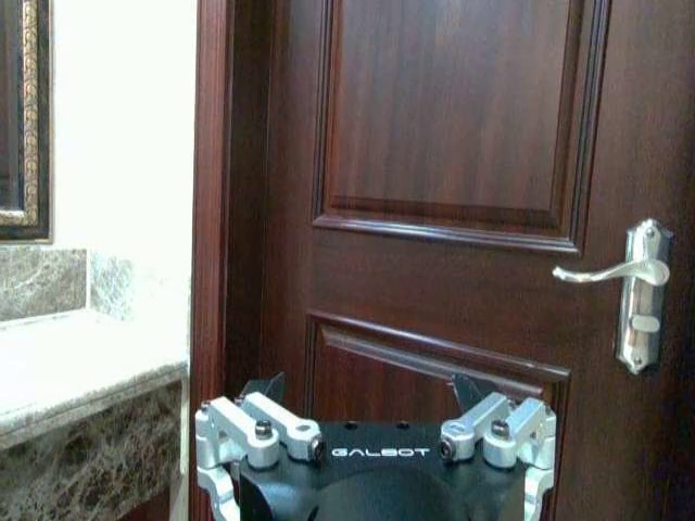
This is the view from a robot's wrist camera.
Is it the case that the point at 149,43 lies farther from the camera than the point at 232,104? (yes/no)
Yes
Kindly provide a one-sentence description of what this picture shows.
The picture shows a robotic gripper in front of a dark brown panelled wooden door with a silver lever handle, with a marble counter and part of an ornate frame to the left.
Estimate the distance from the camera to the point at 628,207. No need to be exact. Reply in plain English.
Estimated at 450 mm.
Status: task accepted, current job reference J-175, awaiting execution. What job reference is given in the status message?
The job reference given is J-175.
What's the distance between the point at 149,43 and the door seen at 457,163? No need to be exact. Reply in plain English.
They're about 657 mm apart.
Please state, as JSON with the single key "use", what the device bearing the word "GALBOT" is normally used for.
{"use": "grasping and holding objects"}
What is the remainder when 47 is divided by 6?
Five
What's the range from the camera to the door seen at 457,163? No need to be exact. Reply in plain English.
About 546 mm.
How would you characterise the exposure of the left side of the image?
Very bright, partly overexposed
